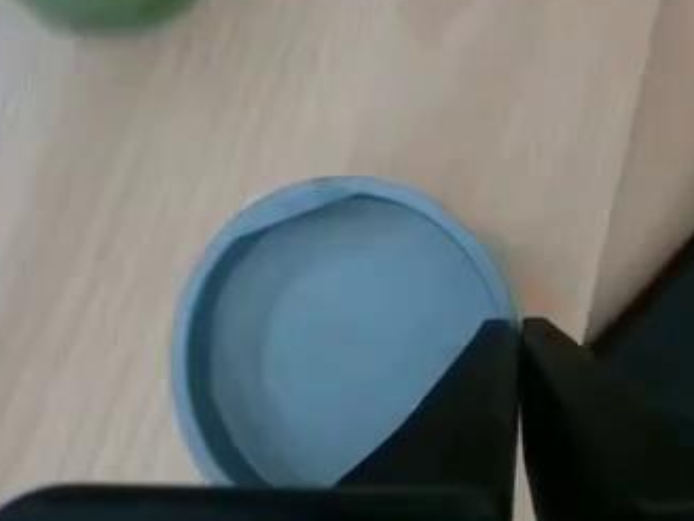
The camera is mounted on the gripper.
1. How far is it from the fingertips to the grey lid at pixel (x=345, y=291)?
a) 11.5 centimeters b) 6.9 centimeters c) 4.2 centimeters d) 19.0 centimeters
c
